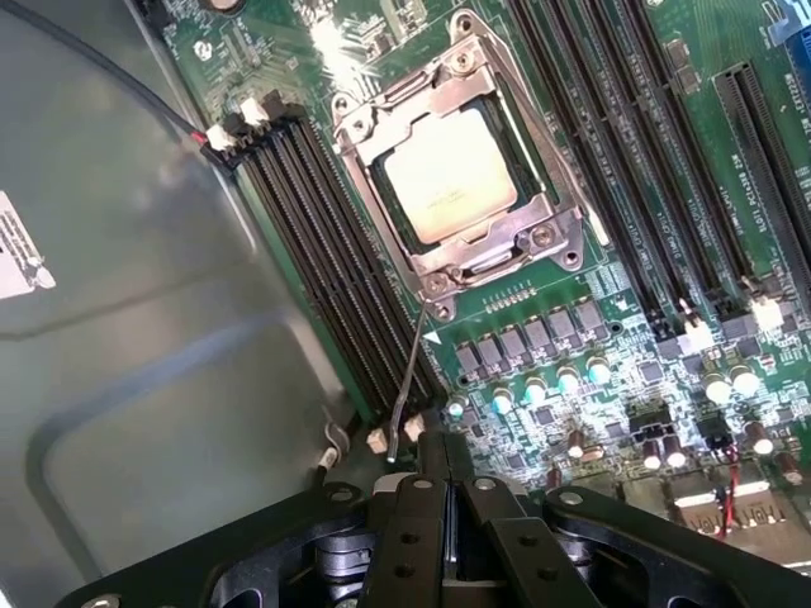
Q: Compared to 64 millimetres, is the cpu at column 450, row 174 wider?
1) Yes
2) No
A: 2)
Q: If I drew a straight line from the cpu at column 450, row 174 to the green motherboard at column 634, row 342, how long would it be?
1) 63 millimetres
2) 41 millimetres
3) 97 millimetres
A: 3)
